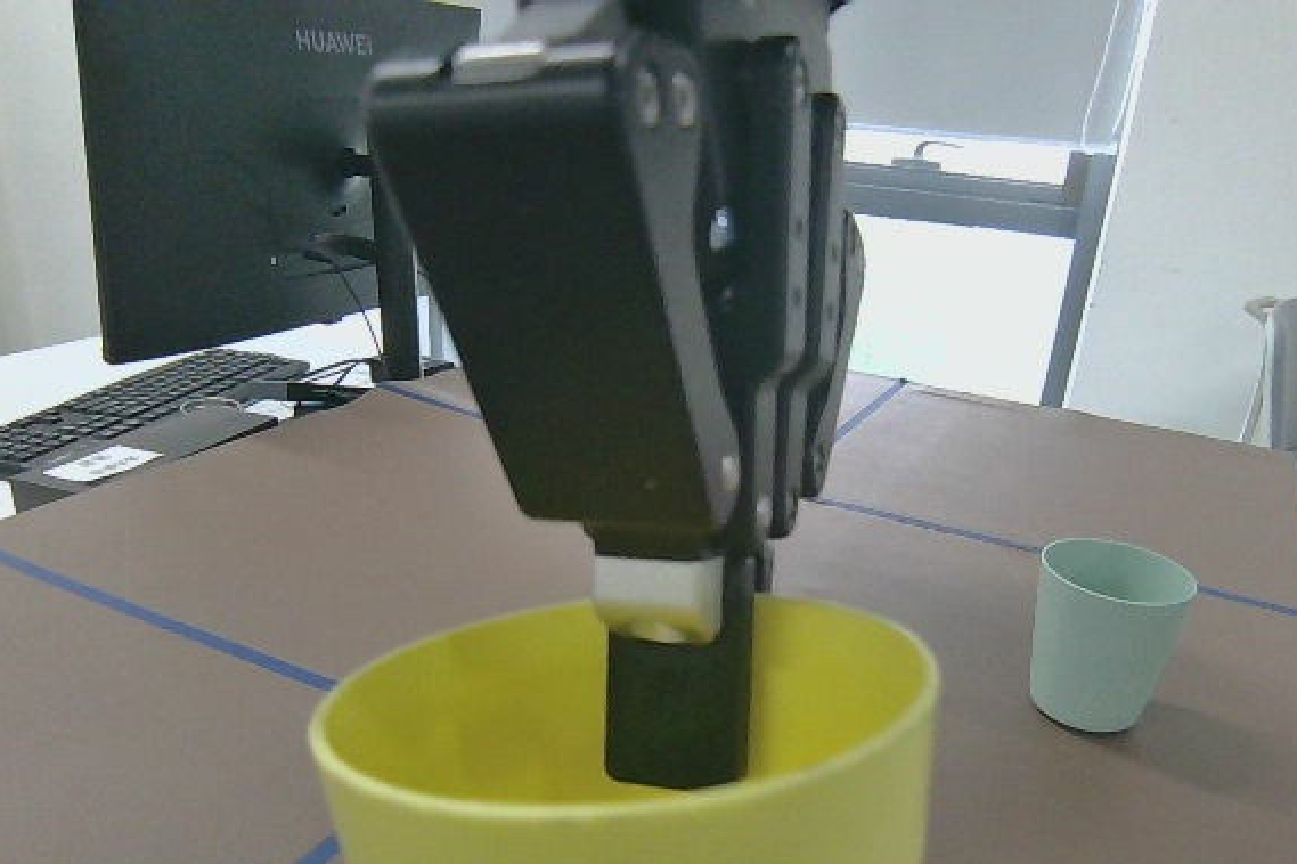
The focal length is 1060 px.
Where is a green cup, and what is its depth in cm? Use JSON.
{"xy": [1083, 593], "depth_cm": 51.8}
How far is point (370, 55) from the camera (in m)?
1.055
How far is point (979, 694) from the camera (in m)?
0.583
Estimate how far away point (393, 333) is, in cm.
109.4
